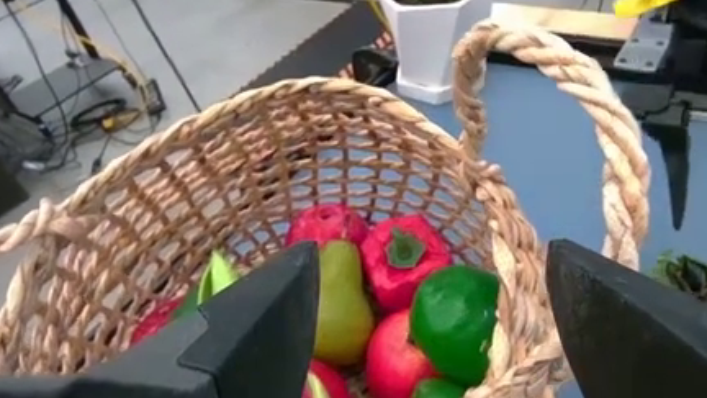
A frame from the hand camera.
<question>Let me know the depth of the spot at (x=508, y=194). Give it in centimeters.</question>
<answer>26.0 cm</answer>
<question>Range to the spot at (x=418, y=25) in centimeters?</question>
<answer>61.7 cm</answer>
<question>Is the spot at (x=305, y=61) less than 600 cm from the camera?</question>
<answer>Yes</answer>
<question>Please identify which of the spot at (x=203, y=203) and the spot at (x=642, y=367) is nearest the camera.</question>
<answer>The spot at (x=642, y=367)</answer>
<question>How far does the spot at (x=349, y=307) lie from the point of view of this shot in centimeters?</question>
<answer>38.6 cm</answer>
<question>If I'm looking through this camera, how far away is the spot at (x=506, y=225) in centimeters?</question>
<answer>23.5 cm</answer>
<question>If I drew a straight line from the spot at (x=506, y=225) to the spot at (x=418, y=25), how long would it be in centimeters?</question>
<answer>44.0 cm</answer>
